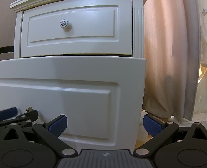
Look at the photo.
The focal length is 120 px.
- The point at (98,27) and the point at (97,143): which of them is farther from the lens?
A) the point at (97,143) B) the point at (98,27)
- B
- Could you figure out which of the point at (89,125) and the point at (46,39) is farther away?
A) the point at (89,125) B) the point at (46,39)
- B
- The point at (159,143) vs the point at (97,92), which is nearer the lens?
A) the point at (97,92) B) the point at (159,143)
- B
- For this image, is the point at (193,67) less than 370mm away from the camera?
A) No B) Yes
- A
